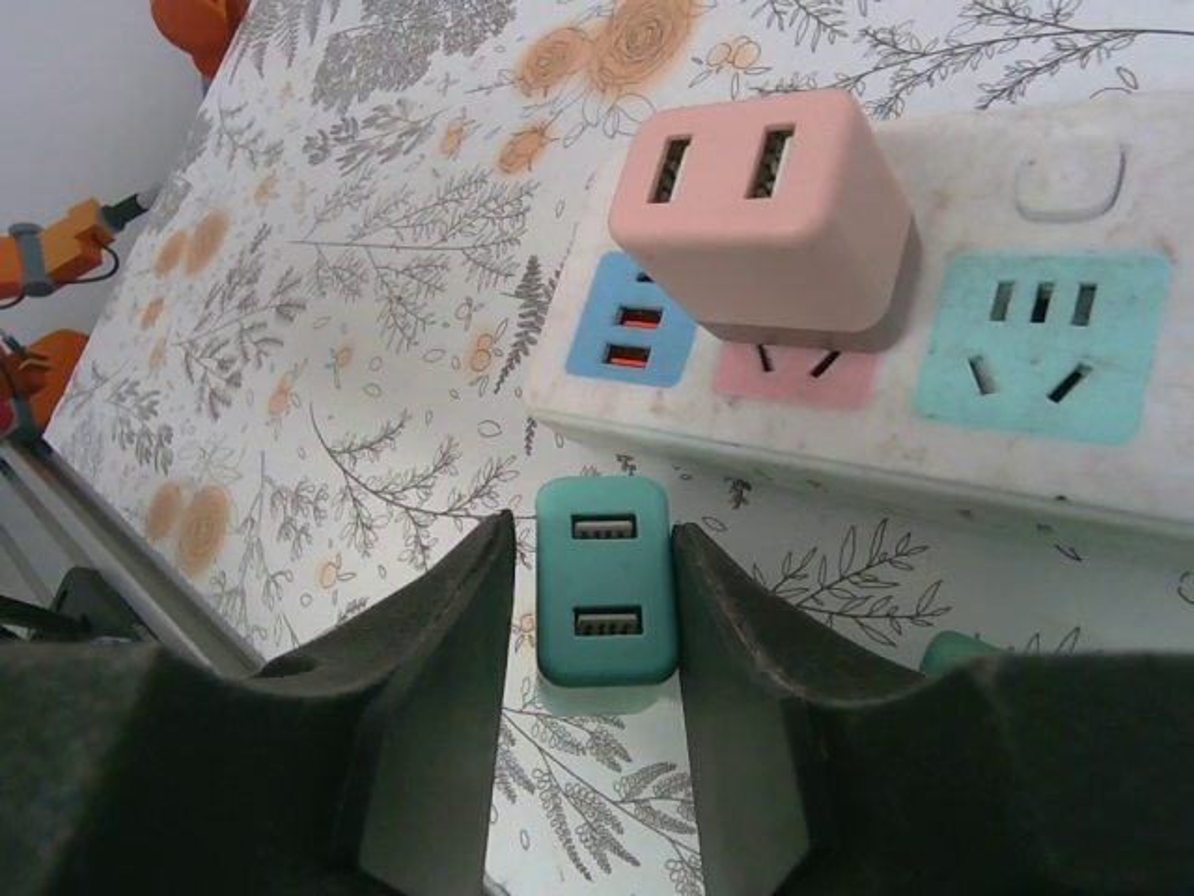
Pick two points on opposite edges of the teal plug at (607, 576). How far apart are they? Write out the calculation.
True span ~ 3.9 cm
Edges: (607, 476), (607, 686)
Span in the image = 686 - 476 = 210 px
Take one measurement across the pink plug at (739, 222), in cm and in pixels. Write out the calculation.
True span ~ 5.0 cm
Edges: (613, 237), (908, 204)
Span in the image = sqrt((908 - 613)**2 + (237 - 204)**2) = 297 px
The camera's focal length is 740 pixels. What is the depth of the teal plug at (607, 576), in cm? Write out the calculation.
Distance from the camera = focal length * true span / span in the image = 740 * 3.9 / 210 = 13.7 cm
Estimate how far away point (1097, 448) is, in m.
0.12
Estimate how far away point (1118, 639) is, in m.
0.13
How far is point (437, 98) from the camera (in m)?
0.32
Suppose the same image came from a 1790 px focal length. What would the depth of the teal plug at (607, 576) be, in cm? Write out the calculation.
Distance from the camera = focal length * true span / span in the image = 1790 * 3.9 / 210 = 33.2 cm
